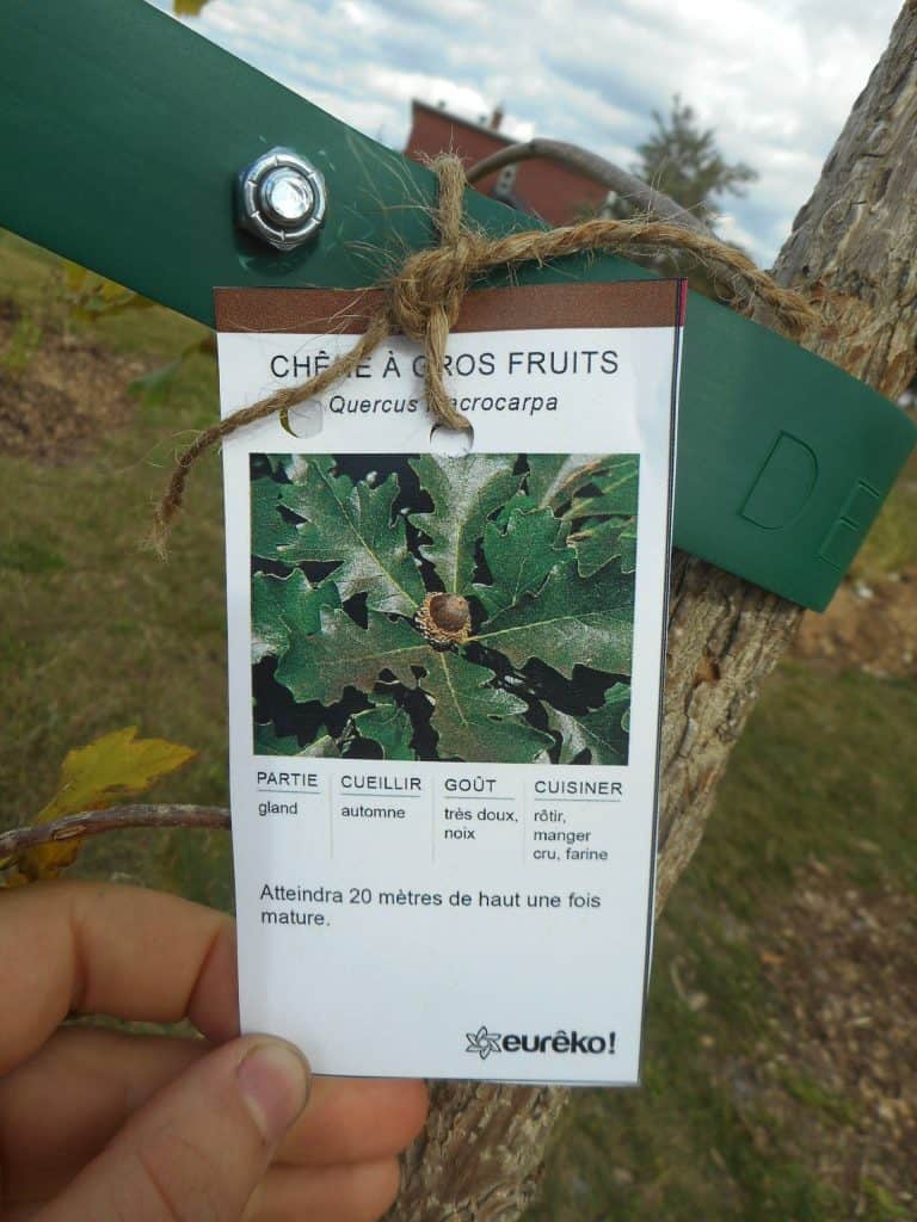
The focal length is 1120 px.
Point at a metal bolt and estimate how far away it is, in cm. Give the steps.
Pixel: (282, 199)
Edge pixels: (275, 149), (288, 250)
Size in pixels = sqrt((288 - 275)^2 + (250 - 149)^2) = 102 px
Physical size ≈ 1.8 cm
Distance = focal length * physical size / size in pixels = 1120 * 1.8 / 102 = 19.8 cm
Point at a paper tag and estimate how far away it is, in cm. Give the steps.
Pixel: (449, 678)
Edge pixels: (443, 1075), (473, 294)
Size in pixels = sqrt((473 - 443)^2 + (1075 - 294)^2) = 782 px
Physical size ≈ 15.2 cm
Distance = focal length * physical size / size in pixels = 1120 * 15.2 / 782 = 21.8 cm
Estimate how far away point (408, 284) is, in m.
0.20
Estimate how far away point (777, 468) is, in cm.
22.2
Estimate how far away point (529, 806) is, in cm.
22.2
